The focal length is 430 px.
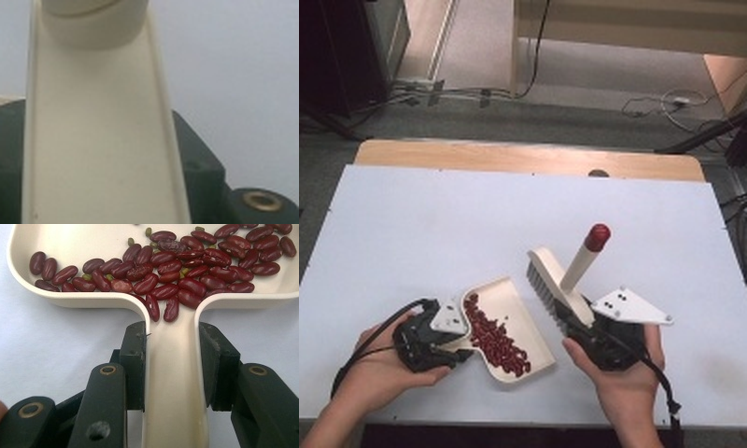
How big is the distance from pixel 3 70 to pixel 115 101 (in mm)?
223

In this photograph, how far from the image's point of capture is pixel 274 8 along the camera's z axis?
14.33 inches

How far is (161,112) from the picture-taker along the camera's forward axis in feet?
0.289

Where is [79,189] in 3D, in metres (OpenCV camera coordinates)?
(-0.012, 0.014, 0.075)

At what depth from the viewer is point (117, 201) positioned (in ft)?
0.246

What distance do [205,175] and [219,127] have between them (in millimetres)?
188

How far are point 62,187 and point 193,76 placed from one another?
0.233 m

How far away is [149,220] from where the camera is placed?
74 millimetres

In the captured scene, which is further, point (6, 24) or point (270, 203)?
point (6, 24)

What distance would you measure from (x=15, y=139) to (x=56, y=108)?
0.50 inches

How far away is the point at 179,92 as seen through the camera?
288 millimetres

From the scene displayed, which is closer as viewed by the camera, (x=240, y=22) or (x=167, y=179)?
(x=167, y=179)

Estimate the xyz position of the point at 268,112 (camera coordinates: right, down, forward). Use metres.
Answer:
(0.069, 0.001, 0.283)

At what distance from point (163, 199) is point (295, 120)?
0.720 ft

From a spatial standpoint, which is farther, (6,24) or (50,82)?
(6,24)

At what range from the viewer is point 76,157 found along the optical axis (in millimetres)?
79

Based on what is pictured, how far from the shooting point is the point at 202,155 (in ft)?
0.293

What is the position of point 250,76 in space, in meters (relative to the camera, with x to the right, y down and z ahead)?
(0.063, -0.023, 0.305)

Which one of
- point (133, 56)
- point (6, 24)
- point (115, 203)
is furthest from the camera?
point (6, 24)

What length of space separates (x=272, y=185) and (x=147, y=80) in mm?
170

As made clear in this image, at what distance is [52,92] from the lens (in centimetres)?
8.7

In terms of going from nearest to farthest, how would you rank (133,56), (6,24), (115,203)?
(115,203)
(133,56)
(6,24)

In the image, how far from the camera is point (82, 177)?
0.076 metres
